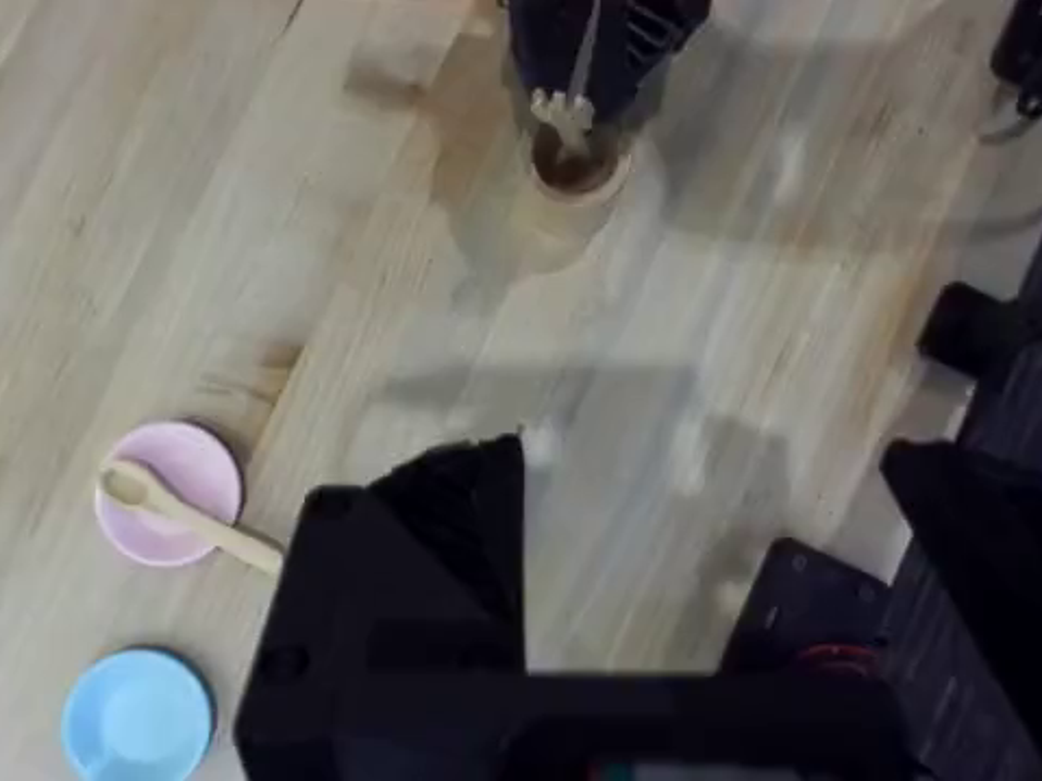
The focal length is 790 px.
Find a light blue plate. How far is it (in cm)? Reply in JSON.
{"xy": [135, 714], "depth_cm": 43.3}
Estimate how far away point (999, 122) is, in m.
0.465
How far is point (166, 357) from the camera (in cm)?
44.9
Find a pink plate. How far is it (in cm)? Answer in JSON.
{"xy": [175, 447], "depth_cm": 43.8}
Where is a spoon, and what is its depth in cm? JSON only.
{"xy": [131, 486], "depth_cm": 43.0}
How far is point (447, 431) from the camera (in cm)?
44.9
